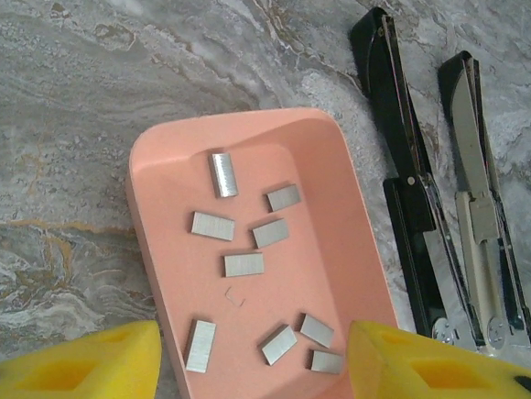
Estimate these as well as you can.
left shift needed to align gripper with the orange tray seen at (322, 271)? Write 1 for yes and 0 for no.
0
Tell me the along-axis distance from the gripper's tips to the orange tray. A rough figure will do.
~135 mm
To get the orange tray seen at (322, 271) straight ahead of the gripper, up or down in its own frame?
down
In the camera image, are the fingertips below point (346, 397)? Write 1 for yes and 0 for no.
0
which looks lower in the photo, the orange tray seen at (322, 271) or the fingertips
the fingertips
